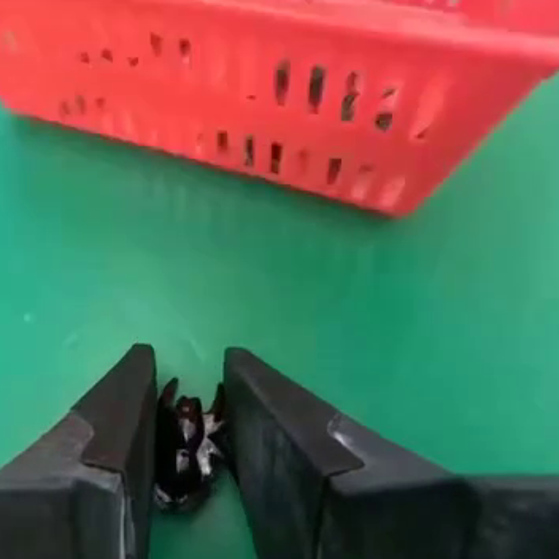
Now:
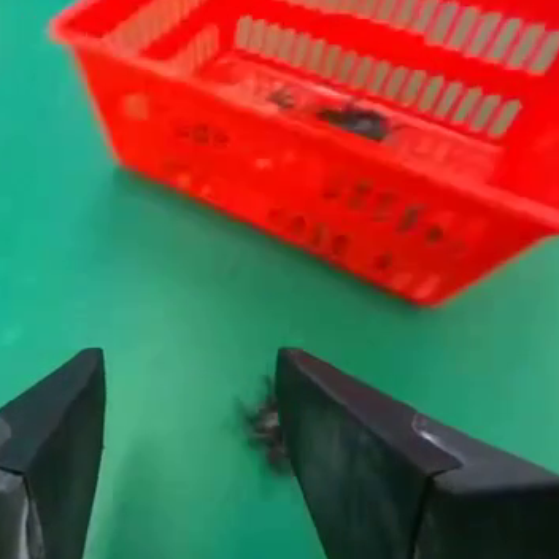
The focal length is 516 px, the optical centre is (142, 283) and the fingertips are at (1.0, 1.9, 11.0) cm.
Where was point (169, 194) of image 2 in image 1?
[72, 138]
